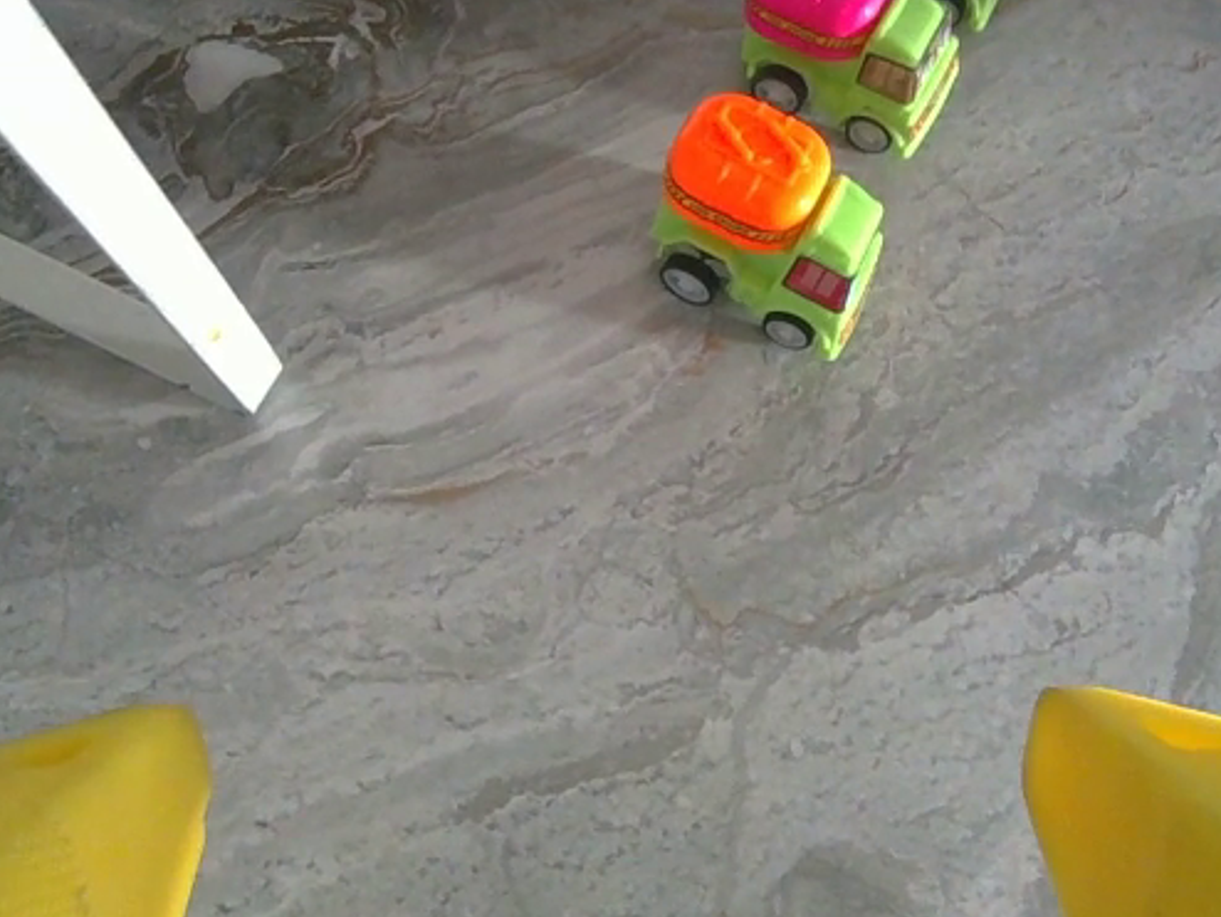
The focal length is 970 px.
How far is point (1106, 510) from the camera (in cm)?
19.9
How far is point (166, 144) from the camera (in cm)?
21.4
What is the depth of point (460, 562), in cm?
18.5
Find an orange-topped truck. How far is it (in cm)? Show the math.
Pixel: (762, 223)
Edges: (666, 176), (873, 269)
Apparent span = sqrt((873 - 666)^2 + (269 - 176)^2) = 227 px
Actual span: about 4.4 cm
Distance from the camera = focal length * actual span / apparent span = 970 * 4.4 / 227 = 18.8 cm
